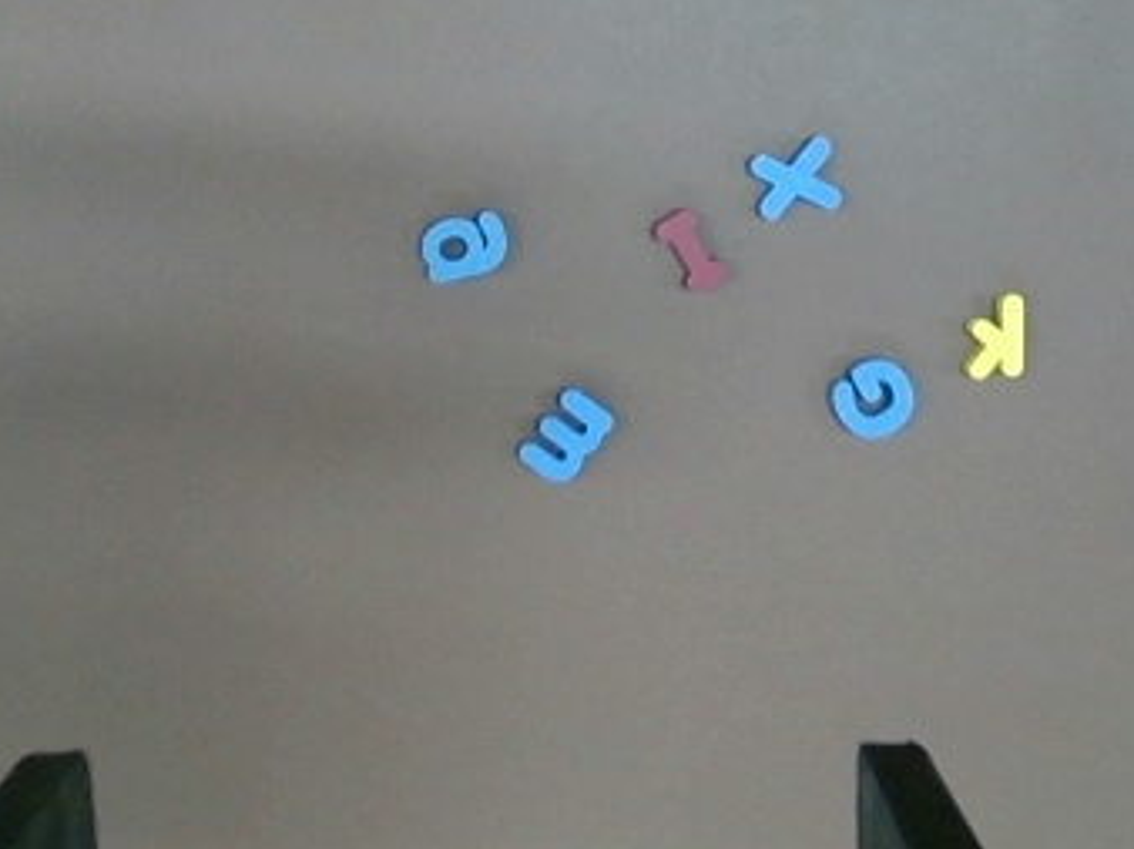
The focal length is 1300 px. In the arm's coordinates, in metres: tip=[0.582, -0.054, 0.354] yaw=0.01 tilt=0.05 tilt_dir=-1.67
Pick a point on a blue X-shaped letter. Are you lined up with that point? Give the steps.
Blue X-shaped letter: at (793, 179)
Where the gripper would land: (533, 292)
Offset right in the image ≈ 0.101 m
Offset up in the image ≈ 0.045 m
Image right, in the arm's axes = (cos(yaw), sin(yaw)) = (cos(0.01), sin(0.01)) = (1.000, 0.010)
Image up, in the arm's axes = (-sin(yaw), cos(yaw)) = (-0.010, 1.000)
Move = offset right × image right + offset up × image up = 0.101 × (1.000, 0.010) + 0.045 × (-0.010, 1.000) = (0.101, 0.046) m
Target = tip + move = (0.582, -0.054) + (0.101, 0.046) = (0.683, -0.008) m
Distance to move = √(0.101² + 0.046²) = 0.111 m
Lined up (within 0.02 m)? 0.111 ≥ 0.02, so no
